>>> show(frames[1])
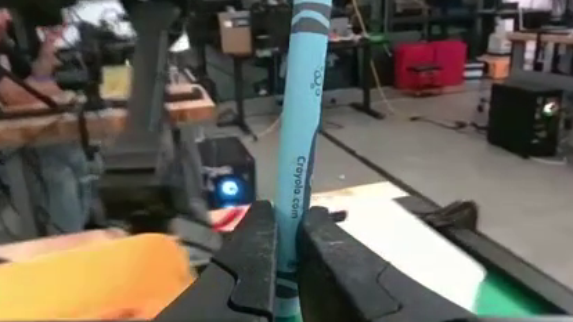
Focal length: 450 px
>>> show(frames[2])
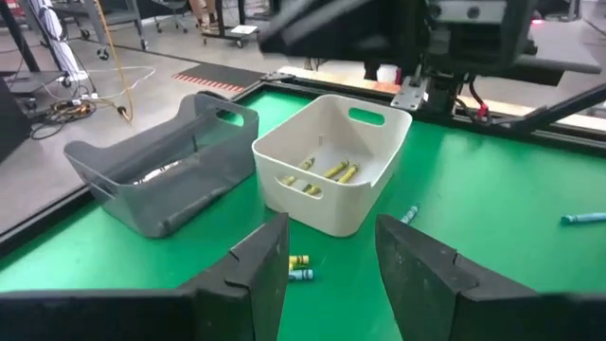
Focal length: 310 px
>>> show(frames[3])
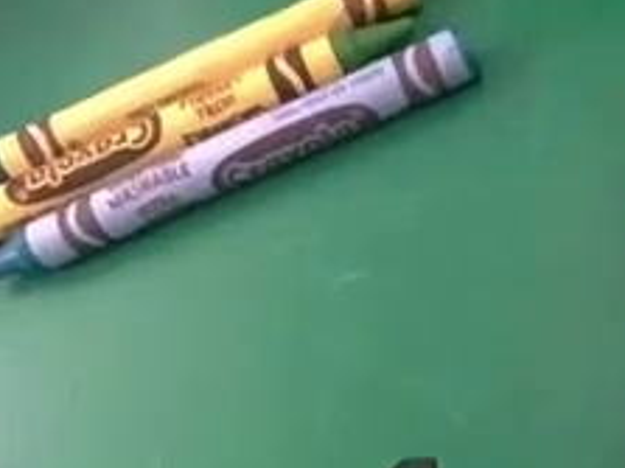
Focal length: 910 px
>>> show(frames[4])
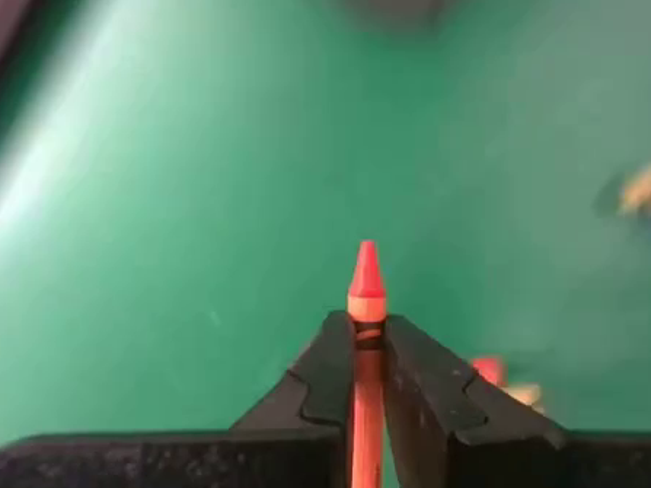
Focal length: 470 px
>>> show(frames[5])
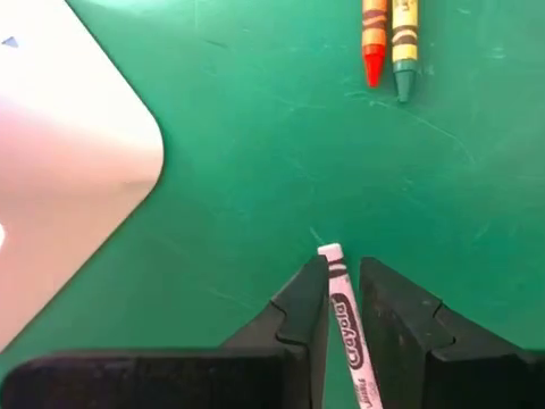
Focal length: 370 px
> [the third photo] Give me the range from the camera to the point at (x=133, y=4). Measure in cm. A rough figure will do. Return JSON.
{"result_cm": 18}
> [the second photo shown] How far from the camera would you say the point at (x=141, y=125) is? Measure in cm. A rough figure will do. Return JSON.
{"result_cm": 232}
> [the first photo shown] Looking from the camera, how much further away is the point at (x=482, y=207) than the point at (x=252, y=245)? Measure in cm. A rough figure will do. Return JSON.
{"result_cm": 240}
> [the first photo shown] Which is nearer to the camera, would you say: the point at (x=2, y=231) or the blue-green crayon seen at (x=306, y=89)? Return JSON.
{"result": "blue-green crayon seen at (x=306, y=89)"}
